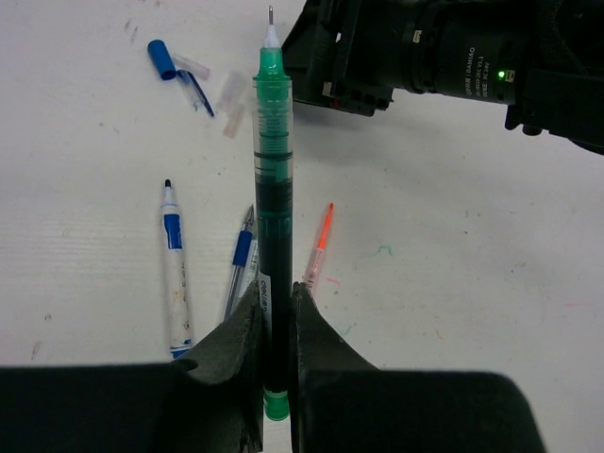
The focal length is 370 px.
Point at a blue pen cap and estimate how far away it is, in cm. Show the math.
Pixel: (156, 47)
Endpoints: (152, 40), (171, 78)
Span in the image = √((171 − 152)² + (78 − 40)²) = 42 px
Real span ≈ 3.4 cm
Depth = focal length × real span / span in the image = 370 × 3.4 / 42 = 30.0 cm
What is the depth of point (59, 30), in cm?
30.7
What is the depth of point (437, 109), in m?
0.406
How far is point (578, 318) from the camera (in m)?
0.398
